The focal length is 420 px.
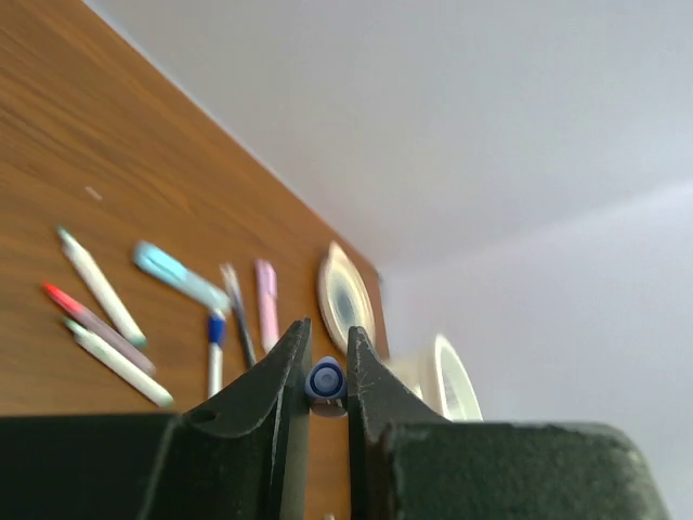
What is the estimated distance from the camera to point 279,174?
696 mm

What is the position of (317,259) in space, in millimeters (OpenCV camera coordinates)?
(-63, -7, 747)

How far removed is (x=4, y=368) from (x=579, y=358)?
34.87 inches

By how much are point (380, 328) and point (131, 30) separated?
0.703 meters

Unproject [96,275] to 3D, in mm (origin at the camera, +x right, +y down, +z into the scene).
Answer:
(-206, 10, 335)

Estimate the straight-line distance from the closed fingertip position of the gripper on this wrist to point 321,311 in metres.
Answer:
0.551

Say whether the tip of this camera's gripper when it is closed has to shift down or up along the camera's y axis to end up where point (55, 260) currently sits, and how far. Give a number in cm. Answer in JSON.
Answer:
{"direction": "up", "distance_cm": 2.7}

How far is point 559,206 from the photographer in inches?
34.46

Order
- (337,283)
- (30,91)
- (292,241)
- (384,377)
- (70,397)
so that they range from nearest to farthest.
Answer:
(384,377), (70,397), (30,91), (292,241), (337,283)

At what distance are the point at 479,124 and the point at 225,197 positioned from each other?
0.390 m

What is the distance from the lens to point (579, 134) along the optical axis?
68.5 centimetres

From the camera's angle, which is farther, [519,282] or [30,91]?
[519,282]

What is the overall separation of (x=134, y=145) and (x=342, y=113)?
28.3 cm

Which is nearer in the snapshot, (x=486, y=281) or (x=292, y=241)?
(x=292, y=241)

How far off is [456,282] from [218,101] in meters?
0.674

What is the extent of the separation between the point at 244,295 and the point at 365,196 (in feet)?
1.125

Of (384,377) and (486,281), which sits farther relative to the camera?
(486,281)

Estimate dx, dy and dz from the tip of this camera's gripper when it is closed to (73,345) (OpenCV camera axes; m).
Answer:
(-0.200, 0.036, 0.162)

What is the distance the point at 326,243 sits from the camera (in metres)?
0.798

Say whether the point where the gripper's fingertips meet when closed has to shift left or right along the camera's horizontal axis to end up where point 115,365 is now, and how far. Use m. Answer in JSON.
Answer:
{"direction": "left", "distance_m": 0.179}

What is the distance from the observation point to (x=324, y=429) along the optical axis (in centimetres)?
59.8

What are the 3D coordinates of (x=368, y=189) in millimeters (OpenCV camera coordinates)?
(27, -133, 759)

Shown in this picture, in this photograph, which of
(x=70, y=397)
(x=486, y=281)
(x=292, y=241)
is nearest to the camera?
(x=70, y=397)

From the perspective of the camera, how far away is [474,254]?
3.319 feet

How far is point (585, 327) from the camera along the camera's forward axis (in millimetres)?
845

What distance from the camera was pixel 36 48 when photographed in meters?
0.355

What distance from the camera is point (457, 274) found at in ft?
3.329
